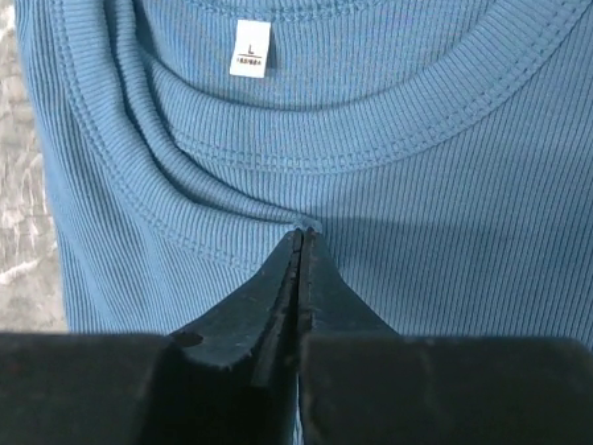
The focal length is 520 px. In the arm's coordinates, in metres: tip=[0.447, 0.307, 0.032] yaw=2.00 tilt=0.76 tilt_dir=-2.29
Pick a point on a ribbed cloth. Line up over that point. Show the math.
Ribbed cloth: pixel (489, 104)
Spot straight below the gripper: (309, 240)
Error right in the picture: about 0.048 m
Error up in the picture: about 0.041 m
Picture right, in the arm's axes = (cos(yaw), sin(yaw)) = (cos(2.00), sin(2.00)) = (-0.416, 0.909)
Picture up, in the arm's axes = (-sin(yaw), cos(yaw)) = (-0.909, -0.416)
Move = error right * picture right + error up * picture up = 0.048 * (-0.416, 0.909) + 0.041 * (-0.909, -0.416) = (-0.057, 0.027) m
Goal = tip + move = (0.447, 0.307) + (-0.057, 0.027) = (0.390, 0.334) m
Length of the move = sqrt((-0.057)^2 + 0.027^2) = 0.063 m
Lined up to begin with (within 0.02 m)? 0.063 >= 0.02, so no
